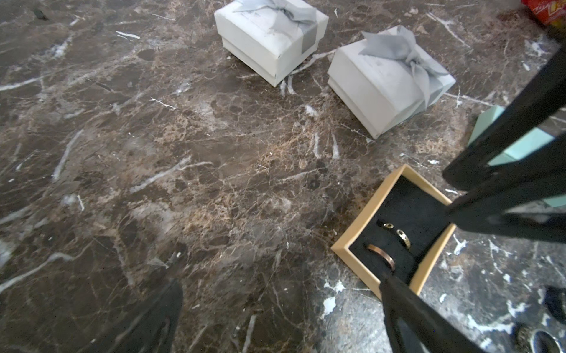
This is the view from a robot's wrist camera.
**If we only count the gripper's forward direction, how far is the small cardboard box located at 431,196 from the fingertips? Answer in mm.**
56 mm

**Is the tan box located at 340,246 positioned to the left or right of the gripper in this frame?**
right

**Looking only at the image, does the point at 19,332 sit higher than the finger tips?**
no

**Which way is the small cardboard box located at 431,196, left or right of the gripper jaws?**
right

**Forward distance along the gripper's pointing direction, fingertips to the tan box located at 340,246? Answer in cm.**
3.2 cm

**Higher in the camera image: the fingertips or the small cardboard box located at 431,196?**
the small cardboard box located at 431,196

